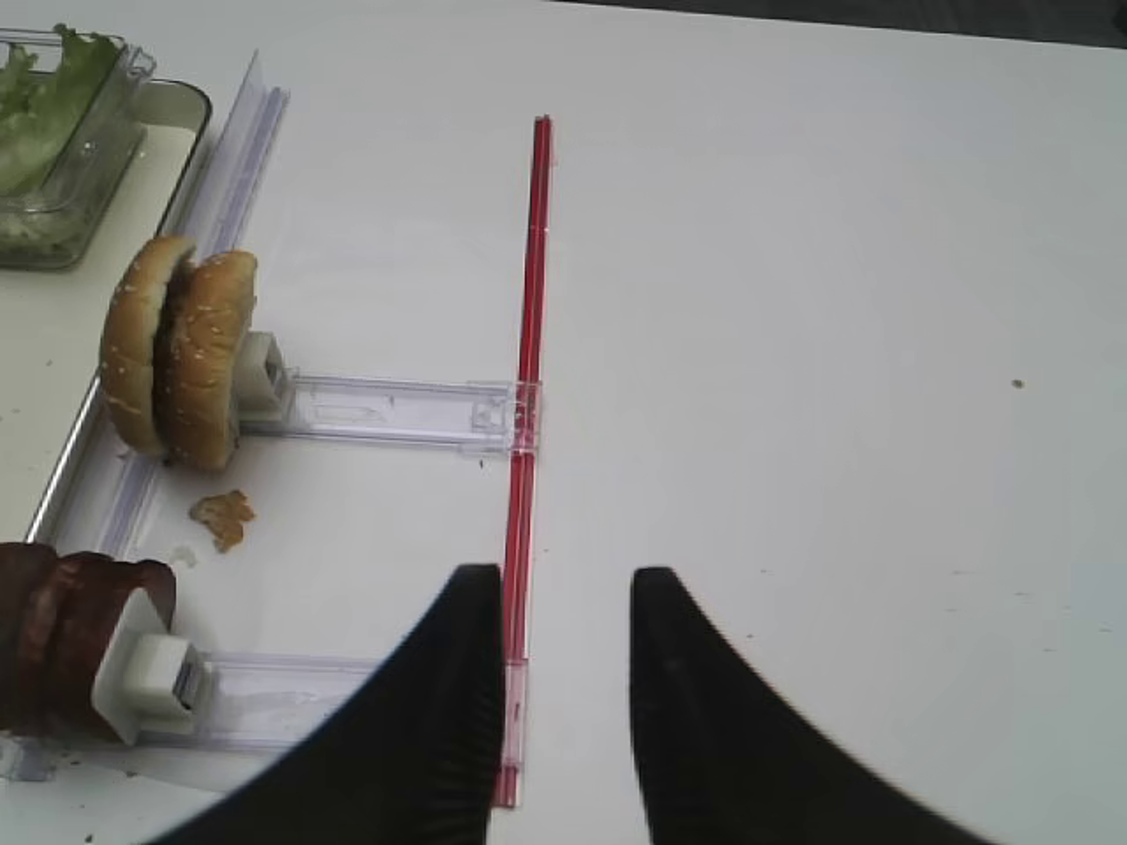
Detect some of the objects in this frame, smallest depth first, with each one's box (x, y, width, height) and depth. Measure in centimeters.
- clear plastic pusher: [137, 653, 242, 99]; 32.2 cm
- brown food crumb: [188, 489, 67, 64]; 36.3 cm
- clear plastic pusher: [239, 371, 300, 83]; 40.4 cm
- clear plastic container: [0, 30, 155, 239]; 41.6 cm
- green lettuce: [0, 25, 120, 170]; 43.4 cm

